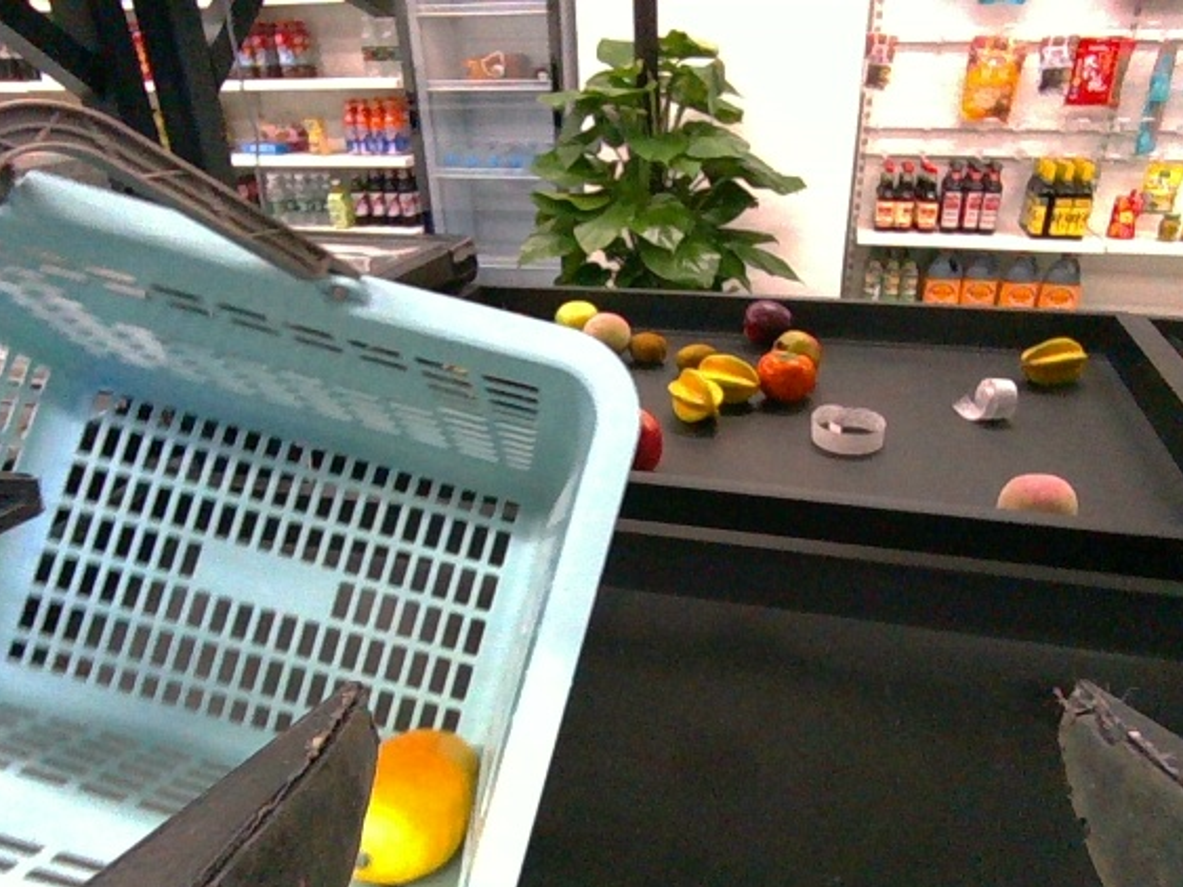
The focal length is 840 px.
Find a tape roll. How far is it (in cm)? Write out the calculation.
Position in the image: (845, 431)
Edges: (810, 427), (883, 437)
Apparent size = √((883 - 810)² + (437 - 427)²) = 74 px
True size ≈ 10.0 cm
Distance = focal length · true size / apparent size = 840 · 10.0 / 74 = 113.5 cm
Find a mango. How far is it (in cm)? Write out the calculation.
Position in the image: (410, 803)
Edges: (404, 885), (436, 730)
Apparent size = √((436 - 404)² + (885 - 730)²) = 158 px
True size ≈ 7.7 cm
Distance = focal length · true size / apparent size = 840 · 7.7 / 158 = 40.9 cm
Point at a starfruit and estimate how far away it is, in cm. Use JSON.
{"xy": [1051, 364], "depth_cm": 131.9}
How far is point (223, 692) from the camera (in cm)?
49.0
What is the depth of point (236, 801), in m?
0.077
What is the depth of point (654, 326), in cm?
165.6
